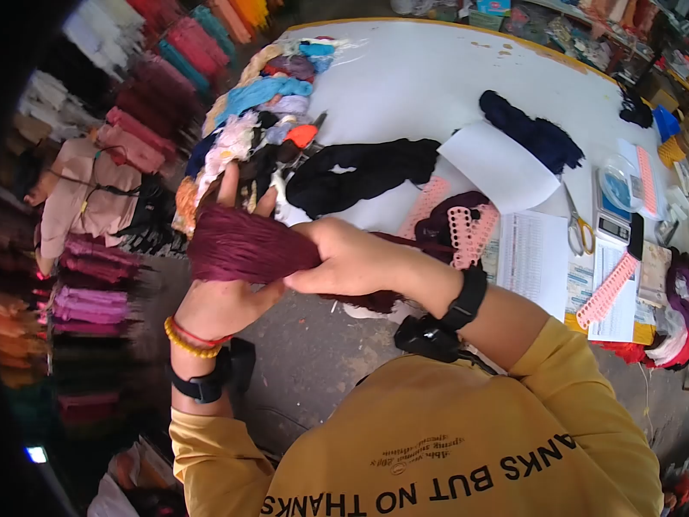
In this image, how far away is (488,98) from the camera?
24.00 inches

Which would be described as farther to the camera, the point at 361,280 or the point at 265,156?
the point at 265,156

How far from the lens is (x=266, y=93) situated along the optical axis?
0.70 m

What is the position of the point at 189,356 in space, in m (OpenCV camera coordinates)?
(-0.143, 0.085, 0.197)

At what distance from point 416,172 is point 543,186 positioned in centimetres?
34.7

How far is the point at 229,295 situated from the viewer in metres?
0.21

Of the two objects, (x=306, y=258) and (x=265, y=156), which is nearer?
(x=306, y=258)

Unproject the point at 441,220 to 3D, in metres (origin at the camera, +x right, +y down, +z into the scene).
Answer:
(0.228, -0.092, 0.600)

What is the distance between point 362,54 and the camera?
81.4 centimetres

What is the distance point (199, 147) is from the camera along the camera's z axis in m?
0.76

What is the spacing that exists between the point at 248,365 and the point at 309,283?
0.454 feet

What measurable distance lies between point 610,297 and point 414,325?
2.289ft

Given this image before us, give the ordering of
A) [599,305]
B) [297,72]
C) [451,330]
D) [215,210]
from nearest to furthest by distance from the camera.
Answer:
[215,210], [451,330], [599,305], [297,72]

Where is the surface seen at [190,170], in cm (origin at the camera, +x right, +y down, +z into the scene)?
(-55.0, -30.0, 77.9)

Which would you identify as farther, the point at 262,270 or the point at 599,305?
the point at 599,305

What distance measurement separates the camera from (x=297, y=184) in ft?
2.22

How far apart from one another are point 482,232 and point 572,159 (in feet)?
1.44

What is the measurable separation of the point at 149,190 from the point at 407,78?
0.97 m

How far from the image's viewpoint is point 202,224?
203 millimetres

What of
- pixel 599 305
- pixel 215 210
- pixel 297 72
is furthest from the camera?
pixel 297 72

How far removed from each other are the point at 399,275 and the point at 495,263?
48.2cm

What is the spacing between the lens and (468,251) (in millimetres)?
581

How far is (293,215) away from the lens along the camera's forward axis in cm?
71.9
